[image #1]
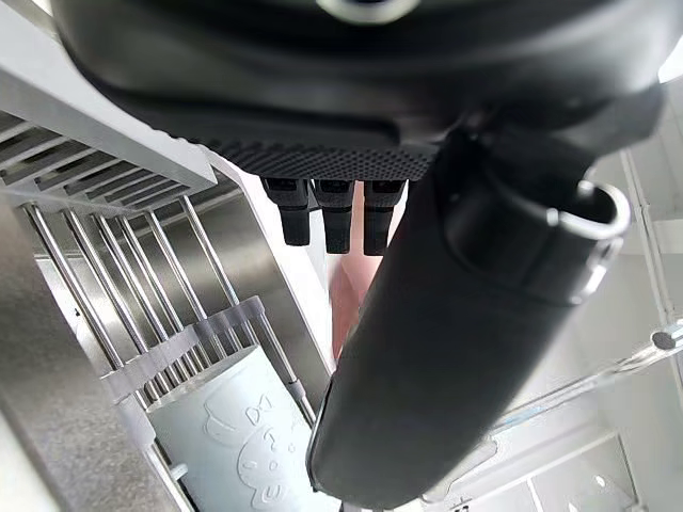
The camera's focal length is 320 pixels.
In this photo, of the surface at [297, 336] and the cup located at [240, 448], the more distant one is the surface at [297, 336].
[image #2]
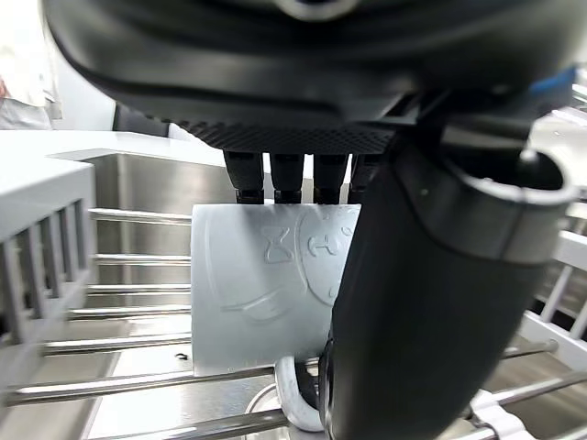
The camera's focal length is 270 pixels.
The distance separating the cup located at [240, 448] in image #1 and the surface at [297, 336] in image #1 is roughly 24.6cm.
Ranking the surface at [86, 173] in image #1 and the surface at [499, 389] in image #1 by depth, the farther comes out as the surface at [86, 173] in image #1.
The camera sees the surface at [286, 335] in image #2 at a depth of 9.5cm.
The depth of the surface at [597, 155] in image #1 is 4.6cm.
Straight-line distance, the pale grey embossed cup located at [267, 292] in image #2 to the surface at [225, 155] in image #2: 5.4cm.
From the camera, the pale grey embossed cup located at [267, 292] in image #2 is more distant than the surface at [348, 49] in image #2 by 5.6cm.
